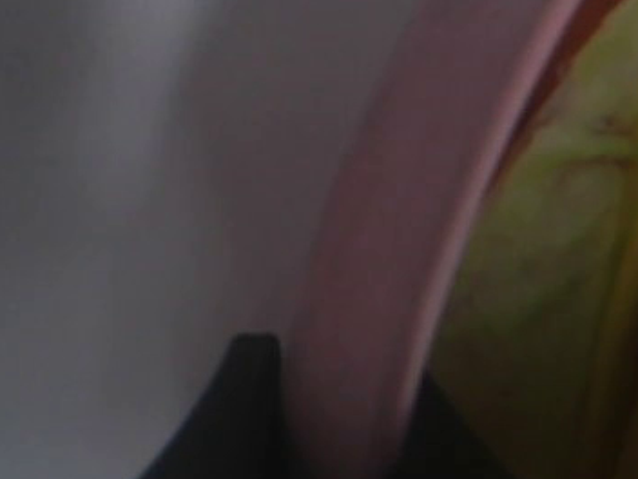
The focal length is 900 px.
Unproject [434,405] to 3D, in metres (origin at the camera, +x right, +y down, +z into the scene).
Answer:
(0.012, 0.017, 0.097)

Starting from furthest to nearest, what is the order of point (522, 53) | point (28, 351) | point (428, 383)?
point (28, 351)
point (428, 383)
point (522, 53)

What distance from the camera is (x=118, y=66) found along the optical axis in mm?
173

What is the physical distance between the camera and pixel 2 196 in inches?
6.40

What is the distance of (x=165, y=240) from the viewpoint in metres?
0.19

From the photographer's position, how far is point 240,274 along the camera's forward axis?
20.2cm

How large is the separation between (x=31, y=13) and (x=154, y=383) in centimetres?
7.9

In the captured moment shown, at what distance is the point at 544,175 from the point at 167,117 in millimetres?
92

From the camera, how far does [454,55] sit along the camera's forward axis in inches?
3.34

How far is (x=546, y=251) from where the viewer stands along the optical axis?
0.12 metres

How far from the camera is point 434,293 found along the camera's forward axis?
79mm

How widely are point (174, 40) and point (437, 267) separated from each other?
117 mm

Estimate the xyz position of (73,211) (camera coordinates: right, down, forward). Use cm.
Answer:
(-4.7, -0.5, 17.2)

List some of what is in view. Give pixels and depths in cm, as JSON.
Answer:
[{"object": "pink plate", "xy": [392, 234], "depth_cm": 8.3}]

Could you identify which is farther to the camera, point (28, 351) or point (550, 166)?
point (28, 351)

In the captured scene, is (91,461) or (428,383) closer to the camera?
(428,383)

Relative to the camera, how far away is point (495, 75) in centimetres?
8.0

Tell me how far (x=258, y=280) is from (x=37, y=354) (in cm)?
5.3
